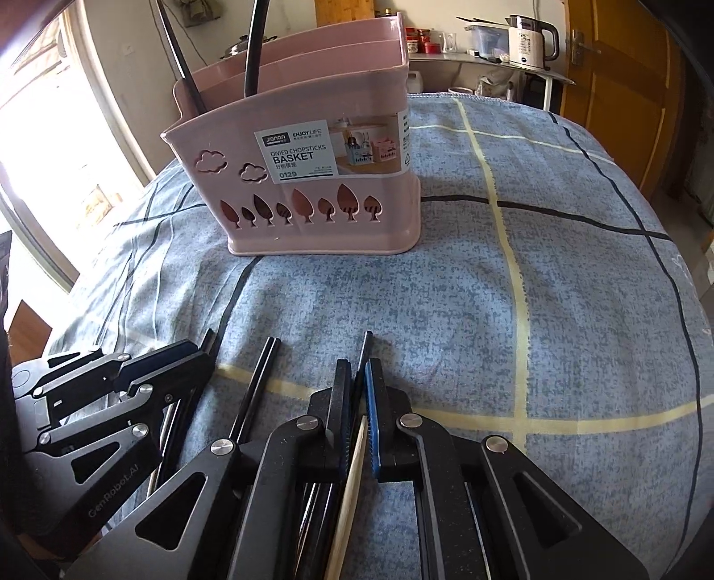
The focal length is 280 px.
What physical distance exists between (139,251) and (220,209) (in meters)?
0.165

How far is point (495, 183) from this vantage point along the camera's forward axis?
7.53 inches

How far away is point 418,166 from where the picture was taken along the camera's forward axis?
0.220 meters

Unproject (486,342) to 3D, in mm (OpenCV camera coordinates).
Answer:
(64, 21, 122)

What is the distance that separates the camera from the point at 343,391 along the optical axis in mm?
92

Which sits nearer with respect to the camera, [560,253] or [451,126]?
[560,253]

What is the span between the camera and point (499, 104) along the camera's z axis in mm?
310

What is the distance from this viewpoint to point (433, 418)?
0.108 m

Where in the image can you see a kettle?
(530, 40)

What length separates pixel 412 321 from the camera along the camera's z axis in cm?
13.8

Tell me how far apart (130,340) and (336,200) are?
0.632 feet

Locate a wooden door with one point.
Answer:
(620, 89)

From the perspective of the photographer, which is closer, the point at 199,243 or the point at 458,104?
the point at 199,243

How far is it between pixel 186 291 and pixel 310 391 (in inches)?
5.07

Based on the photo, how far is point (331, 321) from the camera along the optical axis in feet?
0.480

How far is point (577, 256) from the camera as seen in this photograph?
0.451 ft

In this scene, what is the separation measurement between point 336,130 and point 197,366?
140mm

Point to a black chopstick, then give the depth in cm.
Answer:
(366,348), 13.3 cm

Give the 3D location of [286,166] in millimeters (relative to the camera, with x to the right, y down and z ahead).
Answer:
(-37, -71, 131)

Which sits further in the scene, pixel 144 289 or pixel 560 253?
pixel 144 289
